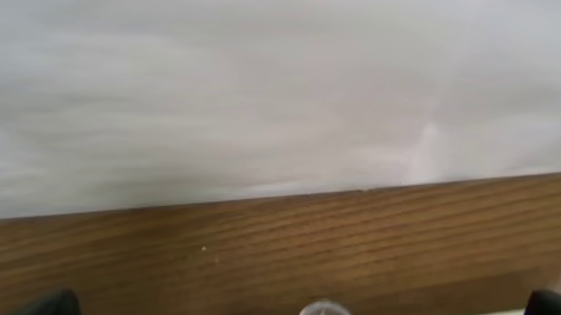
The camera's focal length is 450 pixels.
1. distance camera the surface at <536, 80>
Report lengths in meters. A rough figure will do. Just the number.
0.28
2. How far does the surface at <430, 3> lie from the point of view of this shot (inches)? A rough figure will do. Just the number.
9
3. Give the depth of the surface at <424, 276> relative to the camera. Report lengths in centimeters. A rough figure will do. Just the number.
28
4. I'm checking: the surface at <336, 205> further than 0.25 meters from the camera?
Yes
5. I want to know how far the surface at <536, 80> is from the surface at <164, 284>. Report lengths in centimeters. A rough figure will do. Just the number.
27
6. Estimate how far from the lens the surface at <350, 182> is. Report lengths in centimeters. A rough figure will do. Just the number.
33
